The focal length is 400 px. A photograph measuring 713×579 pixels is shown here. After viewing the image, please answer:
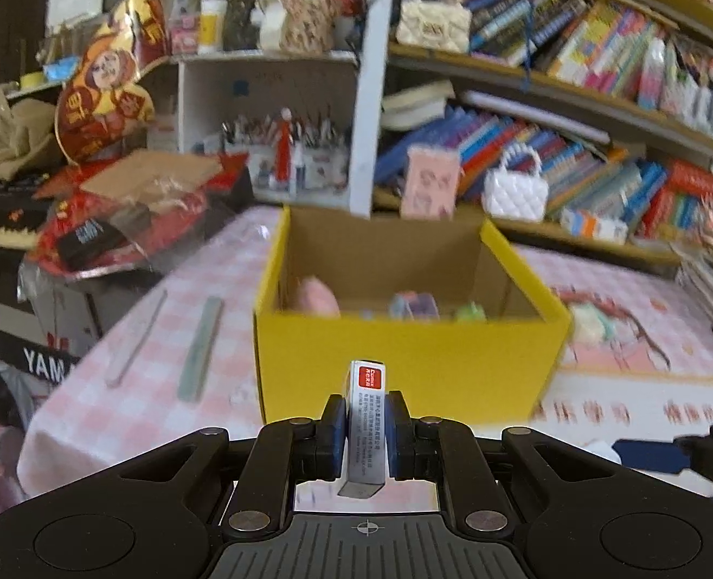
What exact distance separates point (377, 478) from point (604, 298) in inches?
24.27

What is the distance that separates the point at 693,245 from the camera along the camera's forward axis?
2.231 feet

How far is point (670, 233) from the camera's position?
0.773 meters

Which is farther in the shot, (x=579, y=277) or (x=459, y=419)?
(x=579, y=277)

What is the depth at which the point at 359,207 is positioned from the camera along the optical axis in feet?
2.450

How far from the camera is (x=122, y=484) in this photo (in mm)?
63

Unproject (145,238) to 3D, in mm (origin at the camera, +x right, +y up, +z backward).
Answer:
(-311, 77, -536)

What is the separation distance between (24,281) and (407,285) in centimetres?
59.6

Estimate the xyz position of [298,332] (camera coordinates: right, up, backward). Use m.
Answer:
(-0.038, -0.028, -0.265)

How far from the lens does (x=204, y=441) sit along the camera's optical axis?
0.086 meters

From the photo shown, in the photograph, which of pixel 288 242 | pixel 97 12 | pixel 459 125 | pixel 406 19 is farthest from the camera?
pixel 97 12

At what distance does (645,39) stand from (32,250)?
120.0 centimetres

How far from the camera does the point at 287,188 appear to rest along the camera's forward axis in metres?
0.835

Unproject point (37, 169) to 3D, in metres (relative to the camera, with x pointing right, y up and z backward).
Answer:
(-0.820, 0.316, -0.767)

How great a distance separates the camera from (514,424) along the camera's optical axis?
0.335m

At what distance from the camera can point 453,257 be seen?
47.7 cm

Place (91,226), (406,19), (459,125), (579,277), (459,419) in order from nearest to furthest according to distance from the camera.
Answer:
(459,419) < (91,226) < (406,19) < (579,277) < (459,125)

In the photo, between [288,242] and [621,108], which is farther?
[621,108]

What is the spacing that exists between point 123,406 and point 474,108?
751mm

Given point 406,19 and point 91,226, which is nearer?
point 91,226

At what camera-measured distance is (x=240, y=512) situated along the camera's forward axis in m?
0.060

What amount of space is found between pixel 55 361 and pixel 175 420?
848mm

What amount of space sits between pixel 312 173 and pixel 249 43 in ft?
1.083
